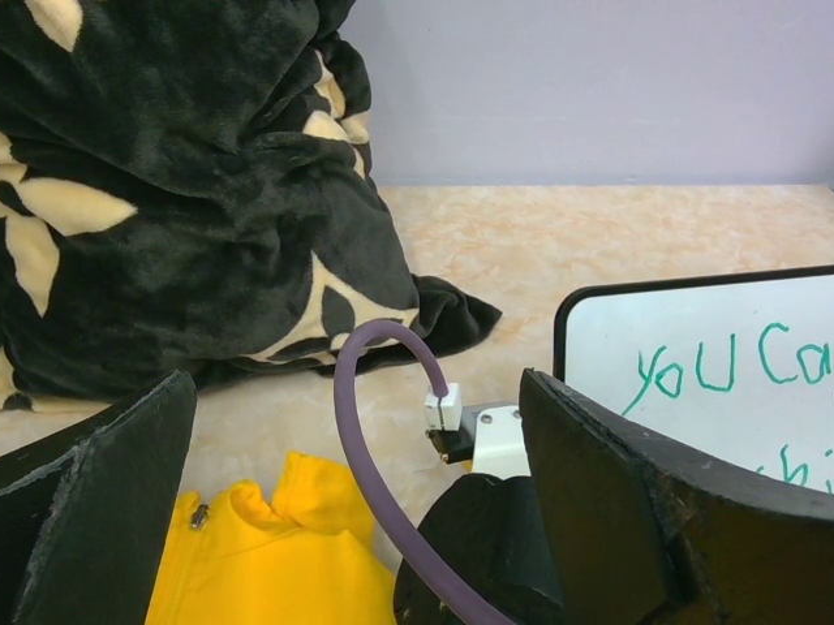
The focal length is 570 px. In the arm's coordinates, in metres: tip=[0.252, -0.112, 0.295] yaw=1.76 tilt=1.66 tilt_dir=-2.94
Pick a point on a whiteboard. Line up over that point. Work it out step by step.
Whiteboard: pixel (743, 361)
Where the gripper would land: below the image
Gap right in the image ≈ 0.240 m
Gap up in the image ≈ 0.128 m
Image right, in the arm's axes = (cos(yaw), sin(yaw)) = (cos(1.76), sin(1.76)) = (-0.188, 0.982)
Image up, in the arm's axes = (-sin(yaw), cos(yaw)) = (-0.982, -0.188)
Move = gap right × image right + gap up × image up = 0.240 × (-0.188, 0.982) + 0.128 × (-0.982, -0.188) = (-0.171, 0.212) m
Goal = tip + move = (0.252, -0.112) + (-0.171, 0.212) = (0.081, 0.100) m
Distance to move = √((-0.171)² + 0.212²) = 0.272 m
Already lined up (within 0.02 m)? 0.272 ≥ 0.02, so no
